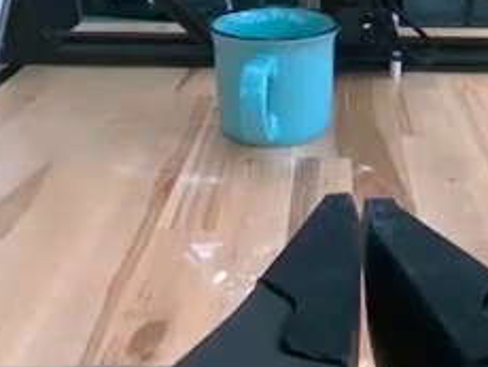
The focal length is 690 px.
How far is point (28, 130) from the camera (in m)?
0.60
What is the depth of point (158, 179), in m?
0.52
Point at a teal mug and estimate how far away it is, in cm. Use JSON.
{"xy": [274, 41], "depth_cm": 52.6}
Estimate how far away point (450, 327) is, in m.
0.07
